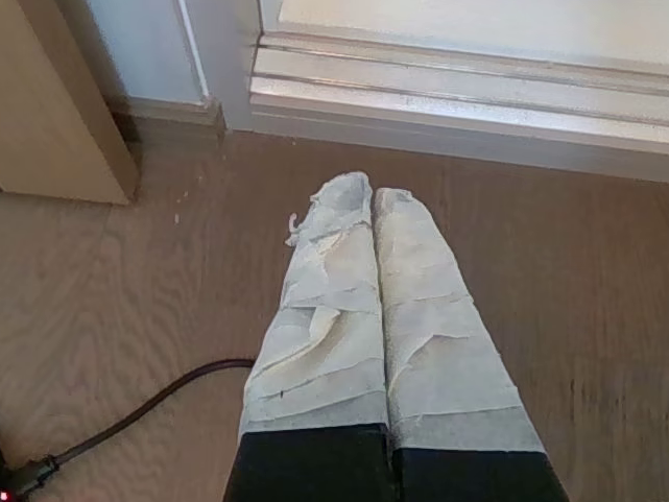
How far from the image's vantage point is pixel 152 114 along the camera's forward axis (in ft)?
2.495

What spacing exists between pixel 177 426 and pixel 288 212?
26.4cm

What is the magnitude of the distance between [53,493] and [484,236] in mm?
526

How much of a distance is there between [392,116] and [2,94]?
1.351ft

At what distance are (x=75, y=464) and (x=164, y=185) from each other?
0.320 m

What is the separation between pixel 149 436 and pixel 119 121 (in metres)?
0.361

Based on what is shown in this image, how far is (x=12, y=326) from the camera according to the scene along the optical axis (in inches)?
27.84

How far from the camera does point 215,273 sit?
74.2 cm

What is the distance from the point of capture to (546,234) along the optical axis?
30.90 inches

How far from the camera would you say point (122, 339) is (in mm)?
707

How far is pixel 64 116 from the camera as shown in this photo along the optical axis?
1.917 ft

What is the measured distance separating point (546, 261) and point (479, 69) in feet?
0.765

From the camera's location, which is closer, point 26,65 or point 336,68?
point 26,65

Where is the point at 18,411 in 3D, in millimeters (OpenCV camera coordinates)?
(-320, 162, 671)

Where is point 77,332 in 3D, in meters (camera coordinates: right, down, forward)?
(-0.273, 0.086, 0.708)

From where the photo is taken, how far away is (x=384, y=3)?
81.3 cm

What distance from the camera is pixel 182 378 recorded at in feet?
2.270

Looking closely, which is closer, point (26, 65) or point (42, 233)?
point (26, 65)

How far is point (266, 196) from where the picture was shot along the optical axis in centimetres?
78.6

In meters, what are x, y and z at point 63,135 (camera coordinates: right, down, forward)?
(-0.254, -0.109, 0.615)
